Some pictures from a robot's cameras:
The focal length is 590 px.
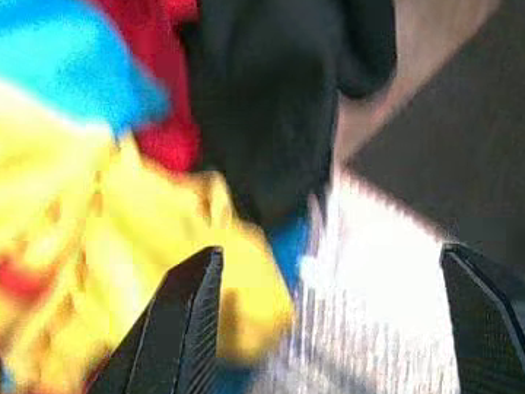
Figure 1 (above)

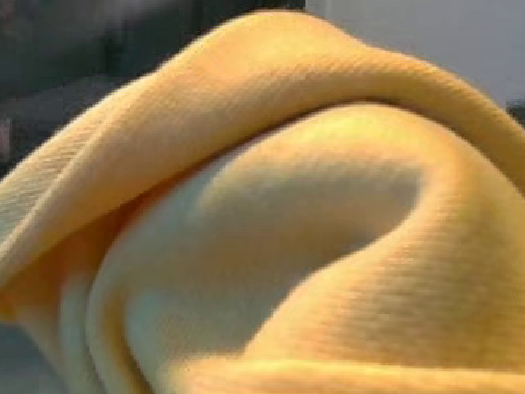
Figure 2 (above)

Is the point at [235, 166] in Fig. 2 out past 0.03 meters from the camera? Yep.
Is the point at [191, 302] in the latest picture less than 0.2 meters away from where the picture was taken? Yep.
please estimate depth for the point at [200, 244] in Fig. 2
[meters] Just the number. 0.069
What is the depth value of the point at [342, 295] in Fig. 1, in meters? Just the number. 0.424
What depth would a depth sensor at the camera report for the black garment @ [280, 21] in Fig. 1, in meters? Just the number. 0.165
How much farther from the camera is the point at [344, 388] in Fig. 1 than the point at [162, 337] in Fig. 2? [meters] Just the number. 0.327
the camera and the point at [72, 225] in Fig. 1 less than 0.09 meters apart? Nope.
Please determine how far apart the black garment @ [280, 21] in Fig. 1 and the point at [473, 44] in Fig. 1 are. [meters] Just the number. 0.847
